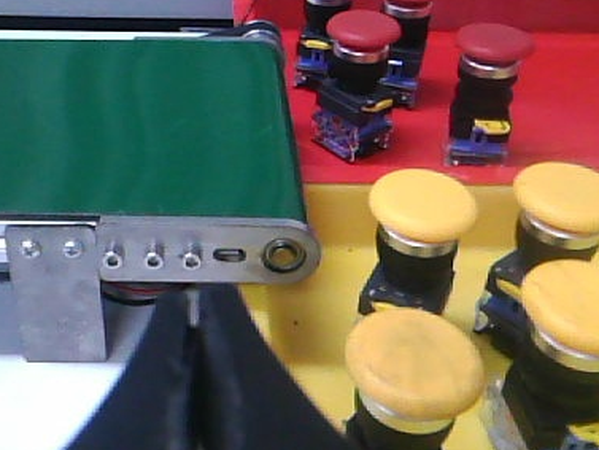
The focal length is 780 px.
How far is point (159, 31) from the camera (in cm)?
60.4
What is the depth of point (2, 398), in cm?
30.3
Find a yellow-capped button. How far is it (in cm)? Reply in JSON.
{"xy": [423, 205], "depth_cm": 28.1}
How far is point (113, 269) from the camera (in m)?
0.286
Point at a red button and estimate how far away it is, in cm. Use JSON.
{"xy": [493, 43], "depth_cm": 39.4}
